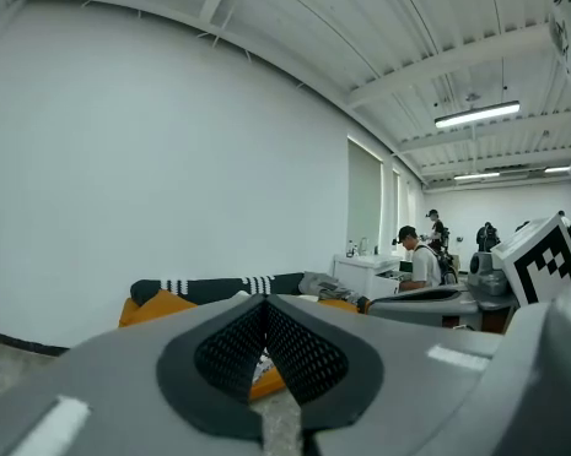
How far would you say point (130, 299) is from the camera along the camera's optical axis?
0.883 meters

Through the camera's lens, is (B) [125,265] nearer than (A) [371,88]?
Yes

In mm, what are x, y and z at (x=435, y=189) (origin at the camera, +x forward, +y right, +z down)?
(4829, 4613, -1056)

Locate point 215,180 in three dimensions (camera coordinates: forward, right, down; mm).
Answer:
(1243, -504, -338)

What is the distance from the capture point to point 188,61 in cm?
99.4

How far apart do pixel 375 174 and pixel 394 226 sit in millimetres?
1234

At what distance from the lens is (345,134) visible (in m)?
2.307

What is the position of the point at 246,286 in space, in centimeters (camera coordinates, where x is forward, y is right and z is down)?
(135.7, -28.9, 44.4)

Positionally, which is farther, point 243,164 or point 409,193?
point 409,193

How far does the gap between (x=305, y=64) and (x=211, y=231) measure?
6.324 feet

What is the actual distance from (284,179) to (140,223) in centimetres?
120.5

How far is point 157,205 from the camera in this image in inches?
39.59

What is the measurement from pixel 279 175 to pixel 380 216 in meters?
2.499

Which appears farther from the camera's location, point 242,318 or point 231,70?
point 231,70

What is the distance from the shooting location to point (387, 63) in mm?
1389

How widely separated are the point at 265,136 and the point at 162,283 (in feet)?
4.612

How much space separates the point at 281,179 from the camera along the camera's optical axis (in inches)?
63.89

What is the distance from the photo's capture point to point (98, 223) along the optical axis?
2.553 ft

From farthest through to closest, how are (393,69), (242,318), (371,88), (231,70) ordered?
1. (371,88)
2. (393,69)
3. (231,70)
4. (242,318)

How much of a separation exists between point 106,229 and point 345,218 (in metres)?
2.323

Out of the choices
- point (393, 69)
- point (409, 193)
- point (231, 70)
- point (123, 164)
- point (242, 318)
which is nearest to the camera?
point (242, 318)

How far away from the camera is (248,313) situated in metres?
0.082

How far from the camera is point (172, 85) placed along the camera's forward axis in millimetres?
956
